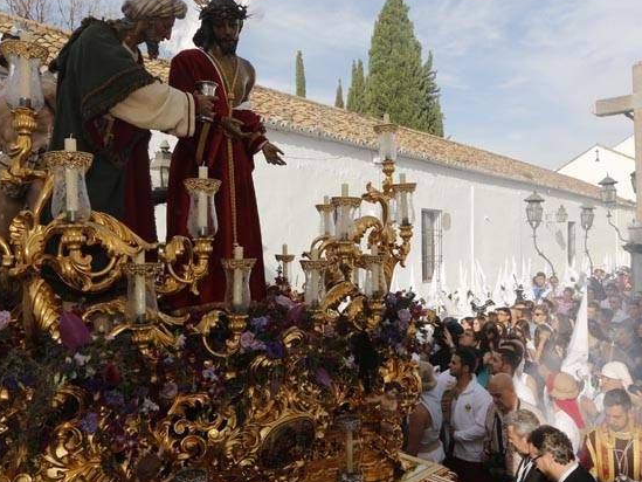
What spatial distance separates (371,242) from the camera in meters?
3.93

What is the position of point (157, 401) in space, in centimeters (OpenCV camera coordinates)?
(-70, 69, 250)

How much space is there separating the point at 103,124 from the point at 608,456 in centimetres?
413

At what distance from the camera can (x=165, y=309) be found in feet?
10.8

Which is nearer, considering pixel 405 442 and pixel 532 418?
pixel 532 418

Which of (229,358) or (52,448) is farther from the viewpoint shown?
(229,358)

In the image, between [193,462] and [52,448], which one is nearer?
[52,448]

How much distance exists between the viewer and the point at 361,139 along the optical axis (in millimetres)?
14897

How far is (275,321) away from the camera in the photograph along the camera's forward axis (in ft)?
9.38

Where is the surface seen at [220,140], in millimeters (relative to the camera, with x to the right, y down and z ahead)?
(-643, -640, 3760)

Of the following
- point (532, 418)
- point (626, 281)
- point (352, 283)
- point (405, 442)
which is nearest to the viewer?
point (352, 283)

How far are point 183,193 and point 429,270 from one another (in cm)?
1480

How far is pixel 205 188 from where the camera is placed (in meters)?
2.73

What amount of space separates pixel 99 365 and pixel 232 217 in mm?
1725

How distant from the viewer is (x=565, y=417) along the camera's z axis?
5.05 m

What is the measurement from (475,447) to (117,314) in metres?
3.85

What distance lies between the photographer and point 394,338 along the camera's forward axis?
359 cm

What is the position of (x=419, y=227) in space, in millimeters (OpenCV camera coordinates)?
(2969, -404, 17501)

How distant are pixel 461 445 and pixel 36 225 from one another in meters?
4.31

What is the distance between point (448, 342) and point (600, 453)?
231cm

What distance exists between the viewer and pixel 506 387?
518cm

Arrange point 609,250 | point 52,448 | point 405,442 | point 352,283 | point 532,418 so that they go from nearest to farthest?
point 52,448
point 352,283
point 532,418
point 405,442
point 609,250

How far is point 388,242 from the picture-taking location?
13.0 ft
